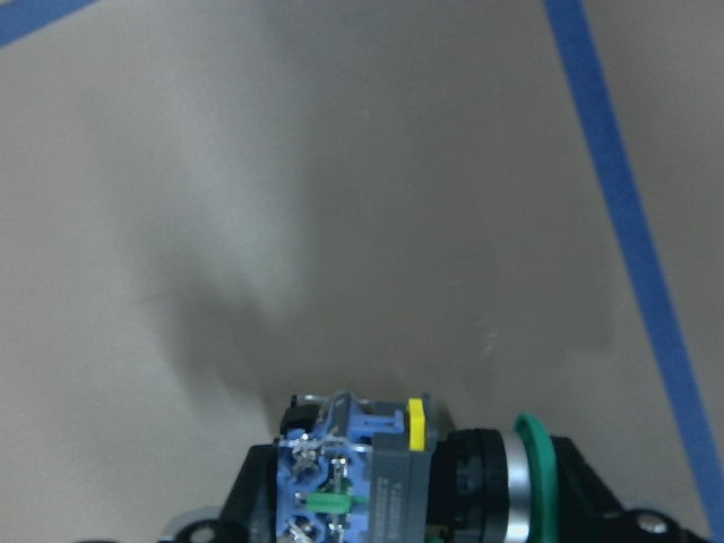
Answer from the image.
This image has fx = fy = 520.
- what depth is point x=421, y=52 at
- about 15.6 cm
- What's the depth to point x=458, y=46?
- about 15.6 cm
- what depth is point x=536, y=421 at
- about 15.5 cm
